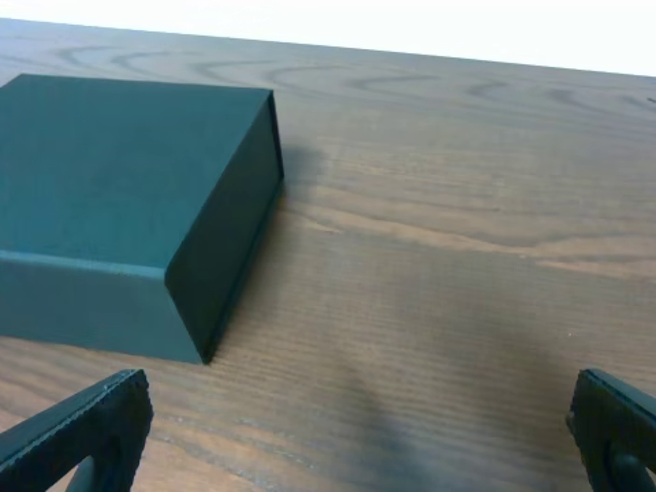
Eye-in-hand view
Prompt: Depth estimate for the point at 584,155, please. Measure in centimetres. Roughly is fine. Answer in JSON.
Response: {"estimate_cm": 39}

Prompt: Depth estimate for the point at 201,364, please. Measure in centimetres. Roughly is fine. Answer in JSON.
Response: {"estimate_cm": 26}

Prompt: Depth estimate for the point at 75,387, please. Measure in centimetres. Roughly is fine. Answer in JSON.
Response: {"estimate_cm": 26}

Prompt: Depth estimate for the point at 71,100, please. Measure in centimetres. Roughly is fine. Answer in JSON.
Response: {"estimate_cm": 32}

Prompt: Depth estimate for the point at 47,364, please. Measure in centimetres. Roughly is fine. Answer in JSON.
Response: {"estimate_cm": 27}

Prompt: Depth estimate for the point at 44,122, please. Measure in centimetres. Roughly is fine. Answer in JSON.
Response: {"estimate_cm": 30}

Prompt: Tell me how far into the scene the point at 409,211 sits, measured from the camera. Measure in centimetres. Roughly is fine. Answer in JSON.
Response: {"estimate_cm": 35}

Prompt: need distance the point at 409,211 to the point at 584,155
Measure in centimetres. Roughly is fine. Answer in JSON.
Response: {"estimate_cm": 19}

